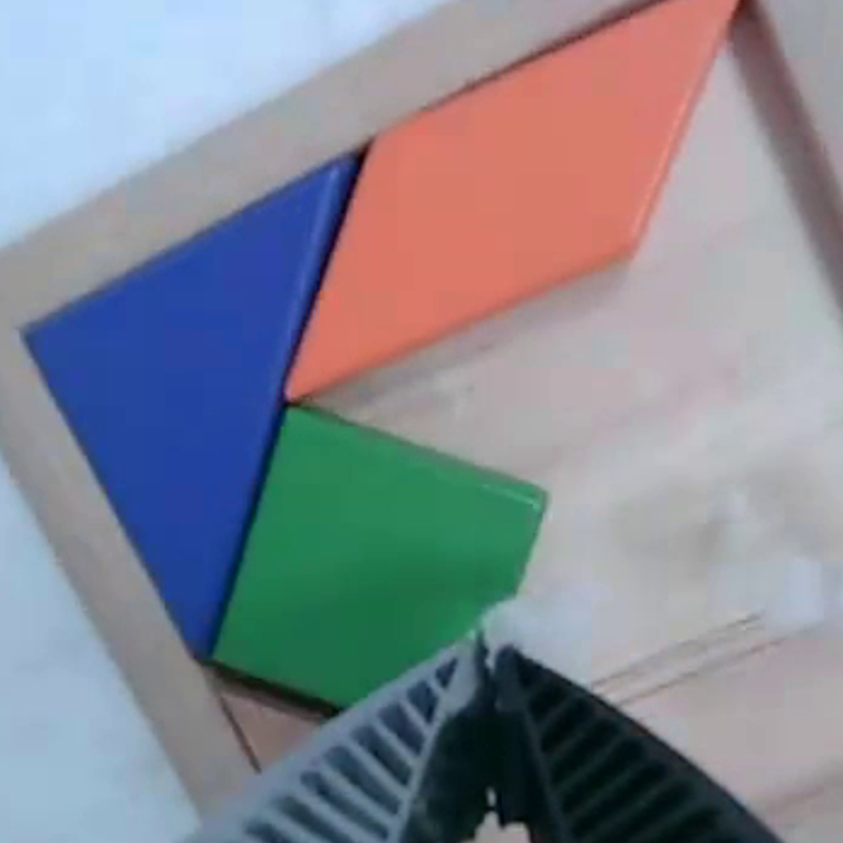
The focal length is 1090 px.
What would you say the width of the green square at (371,548) is? Roughly is fine.
3 cm or so.
What's the distance from my viewpoint to the blue triangle at (175,388)? Roughly is fine.
It's 15 cm away.
Report the depth value at the orange parallelogram at (505,182). Roughly is fine.
Close to 14 cm.
Distance, the blue triangle at (175,388) to the orange parallelogram at (505,182)? Roughly is fine.
Best guess: 5 cm.
Tell me how far into the scene the green square at (371,548) sits, measured from the camera. Roughly is fine.
Around 15 cm.
